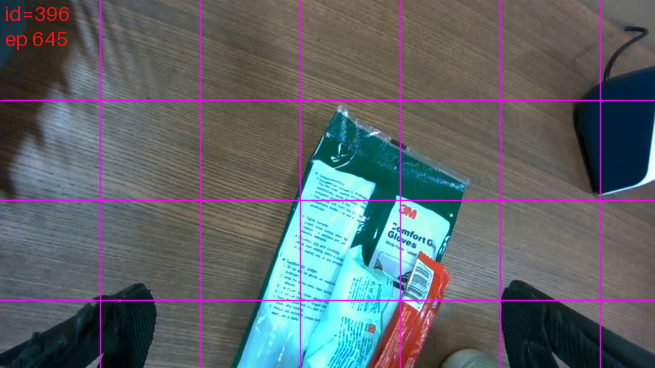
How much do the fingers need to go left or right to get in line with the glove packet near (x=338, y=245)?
Right 7 millimetres

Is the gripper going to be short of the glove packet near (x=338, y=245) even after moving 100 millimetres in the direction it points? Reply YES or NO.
YES

